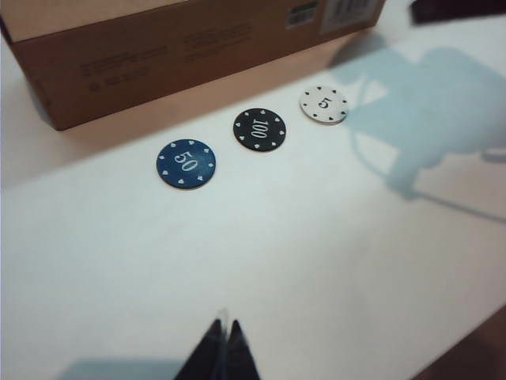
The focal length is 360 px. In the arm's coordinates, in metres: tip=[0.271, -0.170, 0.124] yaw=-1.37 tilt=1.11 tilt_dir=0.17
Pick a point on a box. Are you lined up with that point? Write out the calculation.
Box: at (182, 39)
Where the gripper would land if lowered vertically: below the image
Error right in the image ≈ -0.043 m
Error up in the image ≈ 0.199 m
Image right, in the arm's axes = (cos(yaw), sin(yaw)) = (cos(-1.37), sin(-1.37)) = (0.199, -0.980)
Image up, in the arm's axes = (-sin(yaw), cos(yaw)) = (0.980, 0.199)
Move = error right · image right + error up · image up = -0.043 · (0.199, -0.980) + 0.199 · (0.980, 0.199) = (0.186, 0.082) m
Goal = tip + move = (0.271, -0.170) + (0.186, 0.082) = (0.457, -0.088) m
Length of the move = √(0.186² + 0.082²) = 0.203 m
Lined up (within 0.02 m)? 0.203 ≥ 0.02, so no
